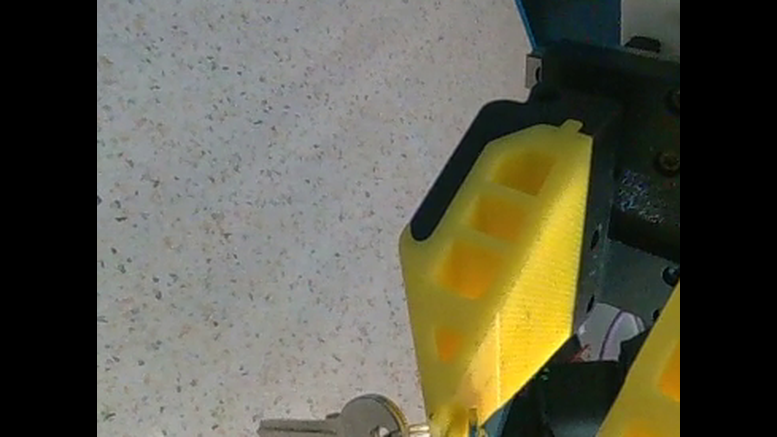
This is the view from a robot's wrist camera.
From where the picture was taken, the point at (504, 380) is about one hundred eighteen millimetres away.
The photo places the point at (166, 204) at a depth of two hundred fifty millimetres.
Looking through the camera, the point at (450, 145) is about four hundred forty-eight millimetres away.
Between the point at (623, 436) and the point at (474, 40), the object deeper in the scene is the point at (474, 40).
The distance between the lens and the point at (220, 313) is two hundred sixty millimetres.
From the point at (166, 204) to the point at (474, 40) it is three hundred thirty-five millimetres.
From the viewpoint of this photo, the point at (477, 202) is one hundred twenty millimetres away.
